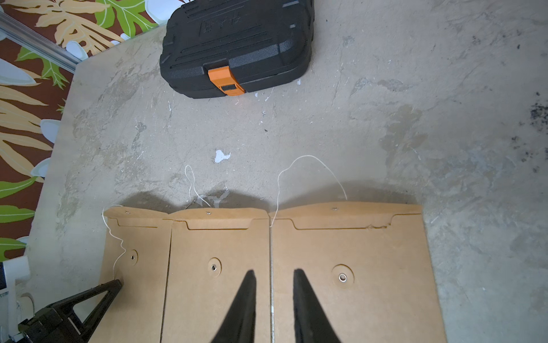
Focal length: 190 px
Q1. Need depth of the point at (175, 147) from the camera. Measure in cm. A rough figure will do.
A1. 37 cm

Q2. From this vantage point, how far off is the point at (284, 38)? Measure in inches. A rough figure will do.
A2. 9 in

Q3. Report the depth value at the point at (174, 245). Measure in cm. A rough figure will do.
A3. 31 cm

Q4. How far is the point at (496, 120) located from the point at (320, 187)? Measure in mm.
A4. 193 mm

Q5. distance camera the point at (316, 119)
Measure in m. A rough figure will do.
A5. 0.27 m

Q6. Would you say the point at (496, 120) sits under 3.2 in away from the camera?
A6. no

